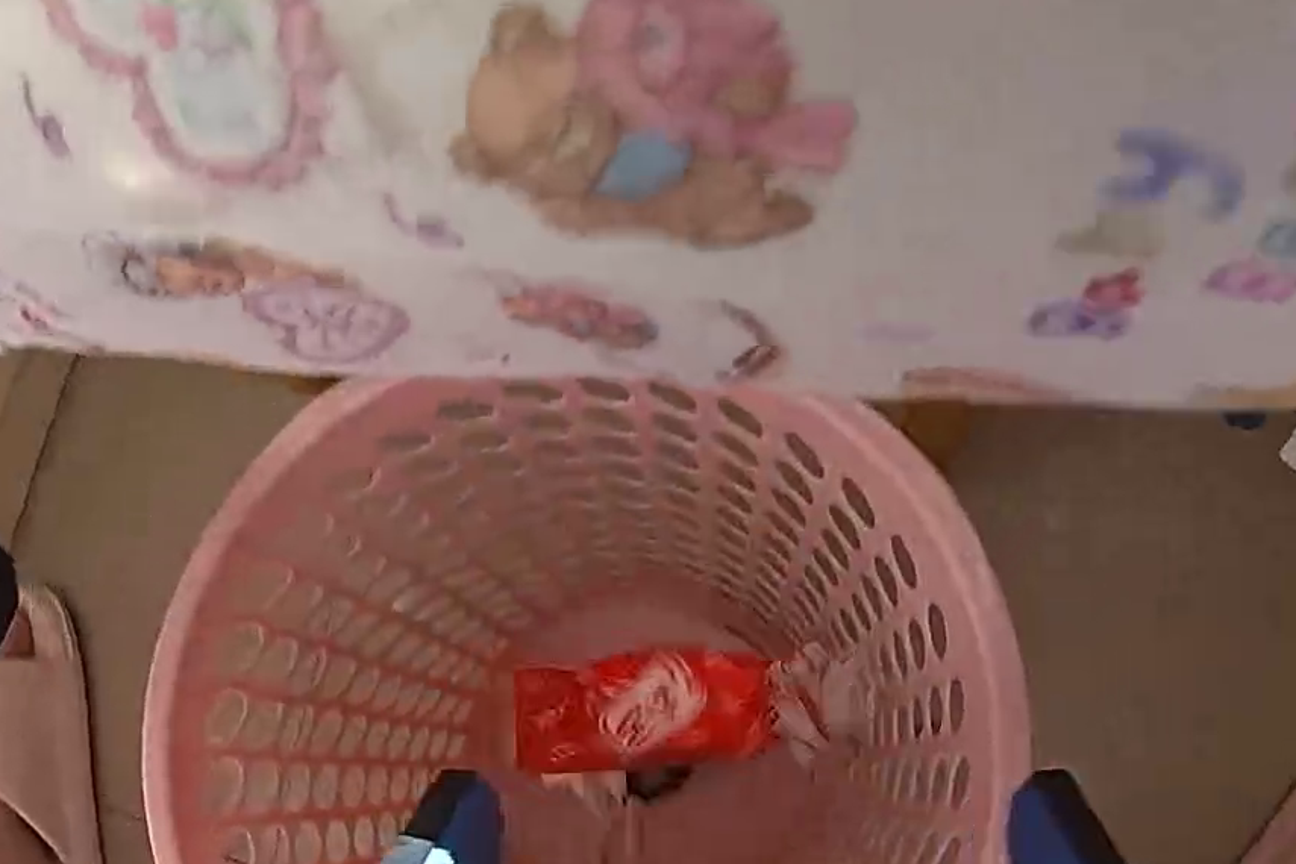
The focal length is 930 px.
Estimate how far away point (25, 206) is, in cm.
8.4
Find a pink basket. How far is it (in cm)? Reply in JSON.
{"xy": [228, 732], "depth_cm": 24.8}
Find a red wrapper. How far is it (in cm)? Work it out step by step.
Pixel: (637, 710)
Endpoints: (515, 723), (773, 696)
Apparent size = √((773 − 515)² + (723 − 696)²) = 259 px
True size ≈ 11.9 cm
Depth = focal length × true size / apparent size = 930 × 11.9 / 259 = 42.7 cm
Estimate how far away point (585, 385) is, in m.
0.272
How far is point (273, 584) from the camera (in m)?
0.259
